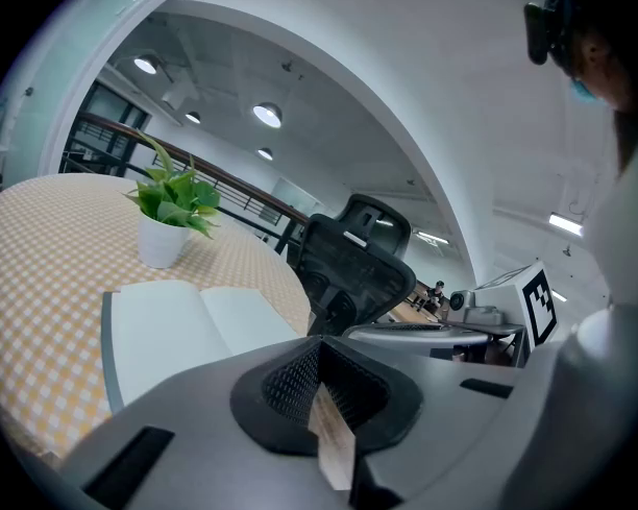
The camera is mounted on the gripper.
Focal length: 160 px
In camera coordinates, the notebook at 186,324 has a depth of 16.8 centimeters.
Taking depth into account, the spot at 179,232 and the notebook at 186,324 are 15.7 centimeters apart.
The estimated depth of the spot at 356,199 from the camera is 60.4 centimeters.
Measured in 3D, the distance from the spot at 356,199 to the spot at 312,290 is 45.1 centimeters.
Comparing how far the spot at 324,250 and the spot at 444,257 are from the camera, the farther is the spot at 444,257.
